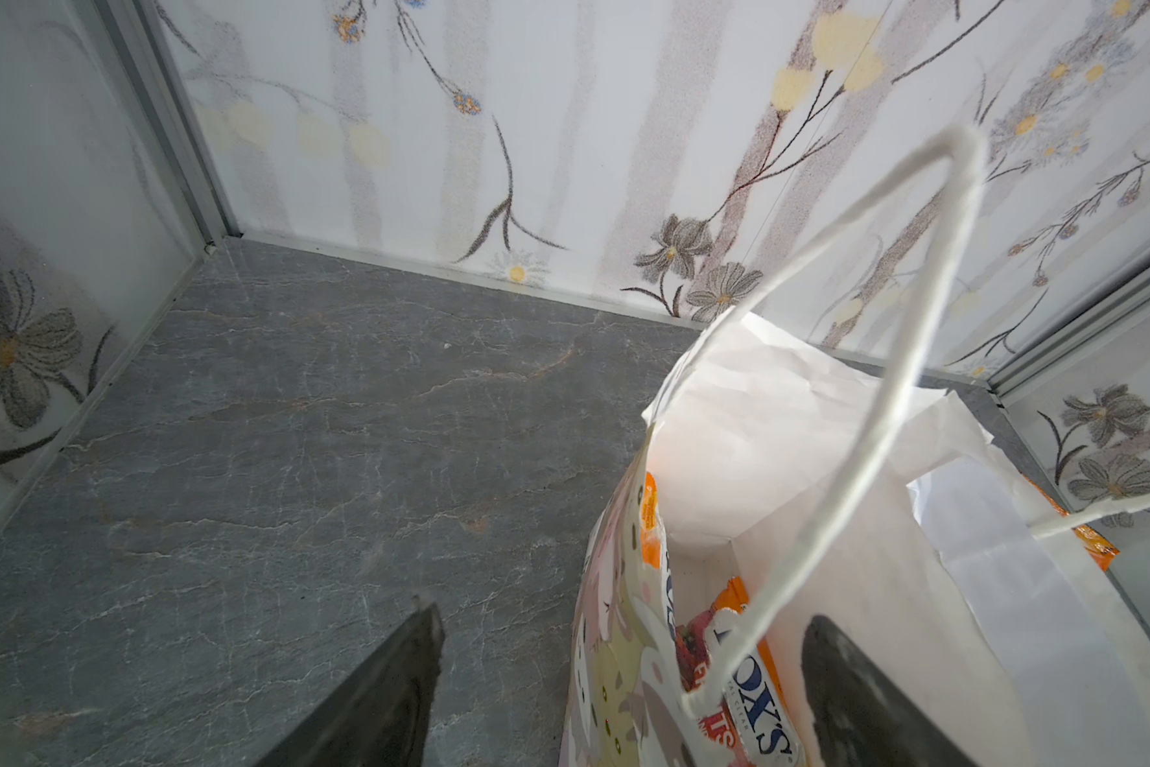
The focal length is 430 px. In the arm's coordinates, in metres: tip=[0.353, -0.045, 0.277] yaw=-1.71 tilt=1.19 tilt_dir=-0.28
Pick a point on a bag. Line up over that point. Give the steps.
Bag: pixel (787, 444)
Spot straight below the gripper: (489, 731)
Gap right in the picture ≈ 0.128 m
Gap up in the picture ≈ 0.116 m
Picture right, in the arm's axes = (cos(yaw), sin(yaw)) = (cos(-1.71), sin(-1.71)) = (-0.139, -0.990)
Picture up, in the arm's axes = (-sin(yaw), cos(yaw)) = (0.990, -0.139)
Move = gap right · picture right + gap up · picture up = 0.128 · (-0.139, -0.990) + 0.116 · (0.990, -0.139) = (0.097, -0.143) m
Target = tip + move = (0.353, -0.045) + (0.097, -0.143) = (0.450, -0.188) m
Distance to move = √(0.097² + (-0.143)²) = 0.173 m
Already lined up (within 0.02 m)? 0.173 ≥ 0.02, so no
